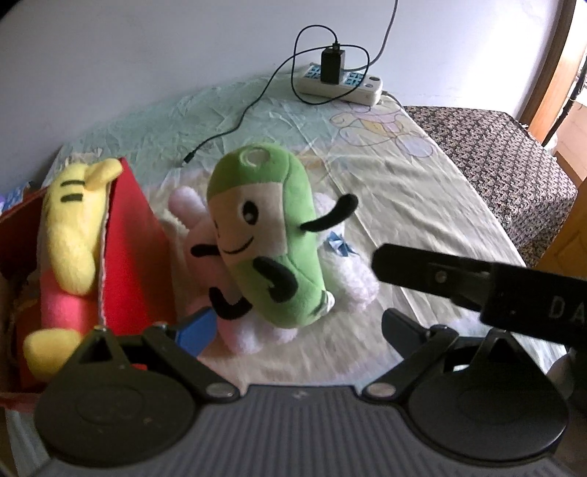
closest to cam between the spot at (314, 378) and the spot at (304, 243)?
the spot at (304, 243)
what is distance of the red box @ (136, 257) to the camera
18.6cm
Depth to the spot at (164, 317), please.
21.4cm
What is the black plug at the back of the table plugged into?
It is plugged into the white power strip next to the wall.
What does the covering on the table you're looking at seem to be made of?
Thin, wrinkled fabric or plastic sheeting.
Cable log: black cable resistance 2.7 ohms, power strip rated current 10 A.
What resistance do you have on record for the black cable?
The black cable's recorded resistance is 2.7 ohms.
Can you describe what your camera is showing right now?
A black gripper is over a cloth-covered table holding several plush toys, with a red box of toys on the left and a power strip with a black plug at the back by the wall.
